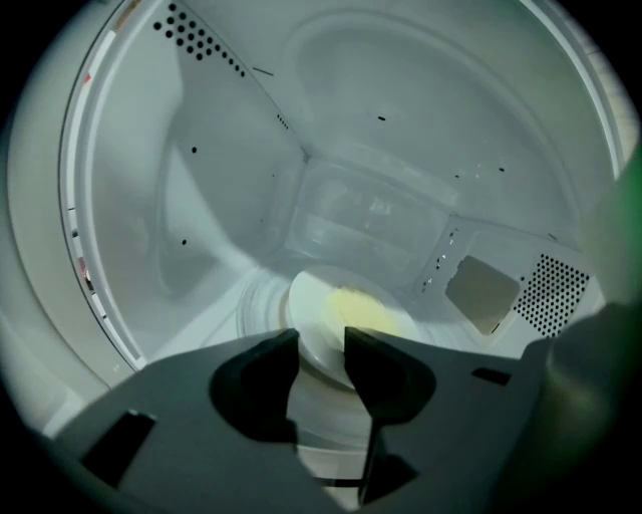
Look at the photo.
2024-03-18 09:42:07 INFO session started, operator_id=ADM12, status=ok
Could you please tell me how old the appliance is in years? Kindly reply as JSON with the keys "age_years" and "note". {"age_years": null, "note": "The appliance's age cannot be told from the photo."}
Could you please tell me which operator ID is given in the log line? ADM12
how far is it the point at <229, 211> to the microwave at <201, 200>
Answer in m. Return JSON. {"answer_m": 0.038}
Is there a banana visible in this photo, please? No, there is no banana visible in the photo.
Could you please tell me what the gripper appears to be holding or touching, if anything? The rim of a white plate
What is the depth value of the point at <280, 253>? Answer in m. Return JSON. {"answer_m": 0.246}
